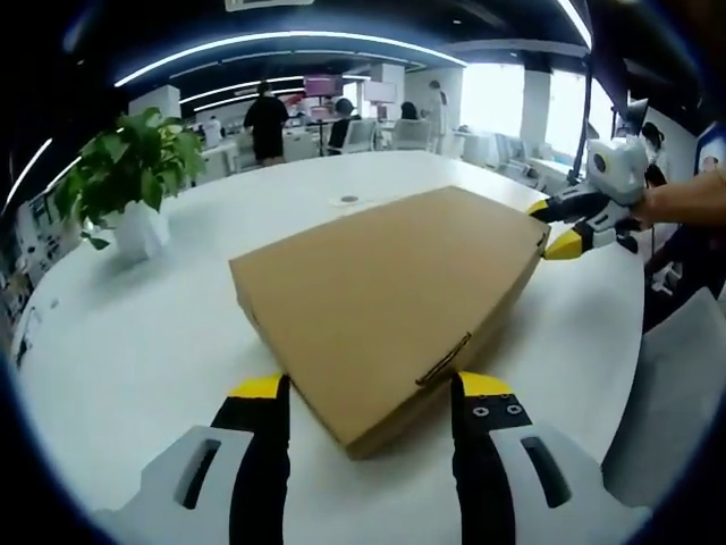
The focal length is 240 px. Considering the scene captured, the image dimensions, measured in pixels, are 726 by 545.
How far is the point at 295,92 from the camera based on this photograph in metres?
4.897

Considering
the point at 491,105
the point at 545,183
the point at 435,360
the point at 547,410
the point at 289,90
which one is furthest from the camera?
the point at 289,90

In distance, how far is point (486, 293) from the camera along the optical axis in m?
0.133

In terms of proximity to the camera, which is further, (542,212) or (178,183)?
(178,183)

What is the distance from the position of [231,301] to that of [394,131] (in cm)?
328.1

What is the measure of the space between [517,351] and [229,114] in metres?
6.941

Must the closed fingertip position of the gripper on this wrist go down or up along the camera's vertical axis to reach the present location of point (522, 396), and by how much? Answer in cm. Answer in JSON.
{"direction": "down", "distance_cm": 6.1}

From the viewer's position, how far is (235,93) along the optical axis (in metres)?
4.107

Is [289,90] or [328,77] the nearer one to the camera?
[328,77]

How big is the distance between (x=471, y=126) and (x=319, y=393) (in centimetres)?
557.9

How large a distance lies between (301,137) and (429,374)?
3101 mm

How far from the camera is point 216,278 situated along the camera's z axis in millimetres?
287

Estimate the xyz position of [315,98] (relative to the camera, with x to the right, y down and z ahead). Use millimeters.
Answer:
(-814, -2511, 2771)

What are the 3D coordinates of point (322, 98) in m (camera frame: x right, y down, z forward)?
(-0.679, -2.386, 2.649)

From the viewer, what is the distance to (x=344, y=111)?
213.8 cm

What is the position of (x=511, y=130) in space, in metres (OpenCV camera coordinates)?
(2.828, -2.853, 3.645)

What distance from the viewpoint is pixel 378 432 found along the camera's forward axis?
0.270ft

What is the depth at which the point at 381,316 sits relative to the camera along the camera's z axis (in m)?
0.119

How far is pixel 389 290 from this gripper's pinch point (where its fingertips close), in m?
0.043

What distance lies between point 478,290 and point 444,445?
4.62 inches

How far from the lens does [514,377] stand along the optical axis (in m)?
0.177

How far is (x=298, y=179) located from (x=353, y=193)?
23.1cm

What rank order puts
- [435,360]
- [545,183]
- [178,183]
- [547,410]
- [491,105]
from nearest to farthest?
[435,360]
[547,410]
[178,183]
[545,183]
[491,105]

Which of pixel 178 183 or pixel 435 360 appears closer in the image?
pixel 435 360

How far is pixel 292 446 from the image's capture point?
0.133 meters

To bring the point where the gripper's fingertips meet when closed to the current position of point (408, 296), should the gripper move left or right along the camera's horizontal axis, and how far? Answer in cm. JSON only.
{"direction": "right", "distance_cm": 2.3}

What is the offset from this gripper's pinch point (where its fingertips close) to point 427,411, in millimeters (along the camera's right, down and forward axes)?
(45, 59, 35)
